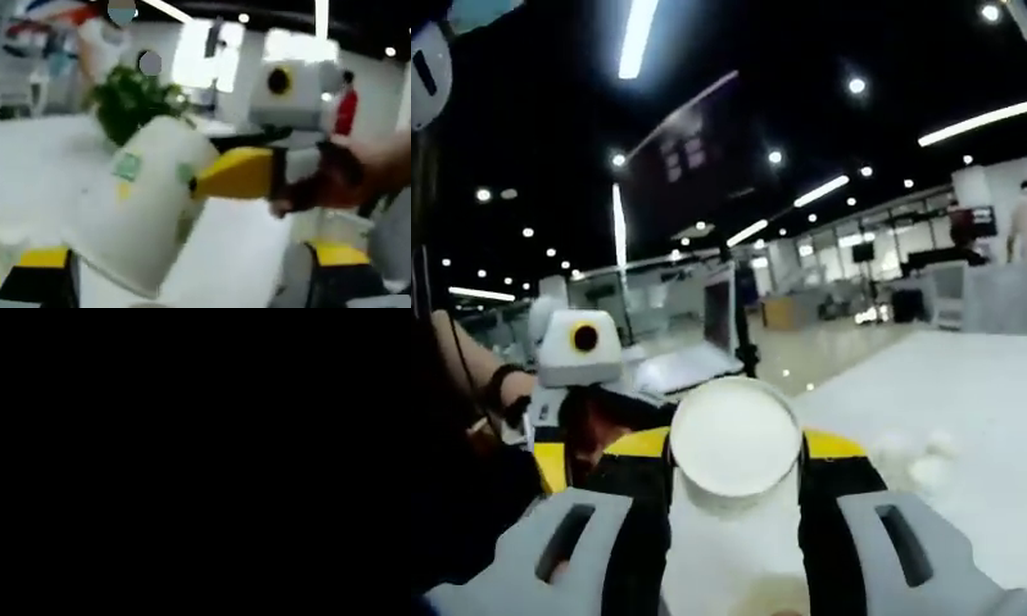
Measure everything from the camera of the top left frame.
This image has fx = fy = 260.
is the tilted paper cup at [137, 216] over 20 mm wide
Answer: Yes.
Depth to the tilted paper cup at [137, 216], please. [mm]
Answer: 110 mm.
